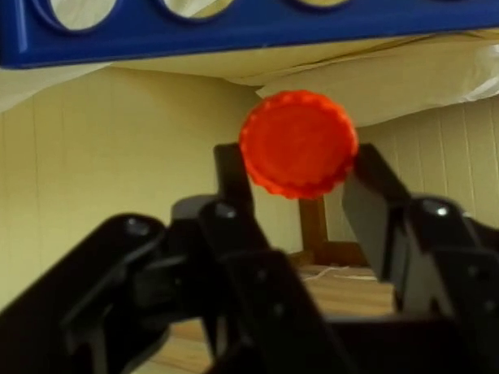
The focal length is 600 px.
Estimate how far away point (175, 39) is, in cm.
16.9
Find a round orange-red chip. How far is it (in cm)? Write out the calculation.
Pixel: (298, 139)
Opposite edges: (239, 144), (357, 144)
Size in pixels = 357 - 239 = 118 px
Real size ≈ 3.1 cm
Distance = focal length × real size / size in pixels = 600 × 3.1 / 118 = 15.8 cm
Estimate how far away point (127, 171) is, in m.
1.655
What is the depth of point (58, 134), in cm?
153.3
